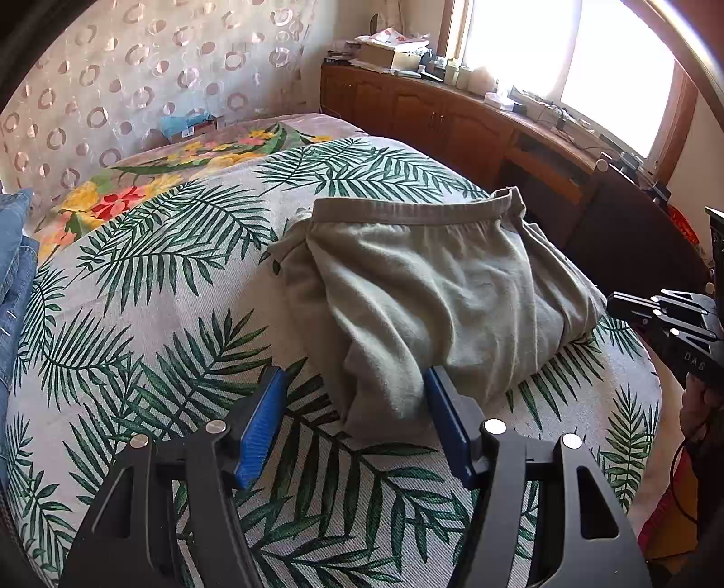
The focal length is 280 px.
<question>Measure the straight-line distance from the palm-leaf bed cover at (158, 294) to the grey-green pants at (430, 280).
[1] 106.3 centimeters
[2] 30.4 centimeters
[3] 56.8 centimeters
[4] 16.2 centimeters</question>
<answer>4</answer>
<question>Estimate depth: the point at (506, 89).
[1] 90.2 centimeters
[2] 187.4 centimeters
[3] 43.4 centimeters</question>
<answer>1</answer>
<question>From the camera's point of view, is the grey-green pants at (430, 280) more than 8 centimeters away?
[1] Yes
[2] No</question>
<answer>1</answer>
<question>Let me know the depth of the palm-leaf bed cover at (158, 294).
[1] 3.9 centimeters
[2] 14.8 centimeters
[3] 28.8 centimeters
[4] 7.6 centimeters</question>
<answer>2</answer>
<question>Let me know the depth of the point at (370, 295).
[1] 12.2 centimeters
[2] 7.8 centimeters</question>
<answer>1</answer>
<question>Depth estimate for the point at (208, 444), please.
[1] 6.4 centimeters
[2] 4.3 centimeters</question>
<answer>1</answer>
